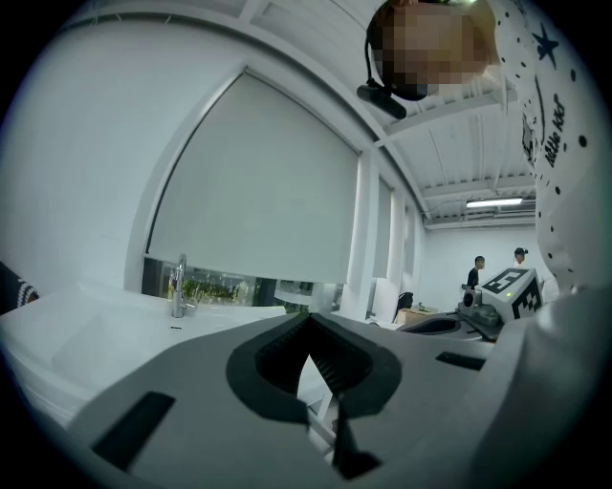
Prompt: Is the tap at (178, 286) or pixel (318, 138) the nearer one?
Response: the tap at (178, 286)

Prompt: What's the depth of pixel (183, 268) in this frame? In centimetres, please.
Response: 35.4 centimetres

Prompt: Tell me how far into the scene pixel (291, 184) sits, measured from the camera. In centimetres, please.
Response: 98.7 centimetres

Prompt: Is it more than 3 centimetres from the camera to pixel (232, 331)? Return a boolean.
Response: true

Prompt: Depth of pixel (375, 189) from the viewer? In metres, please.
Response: 1.466 metres

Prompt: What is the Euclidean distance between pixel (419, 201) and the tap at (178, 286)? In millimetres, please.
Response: 3552 millimetres

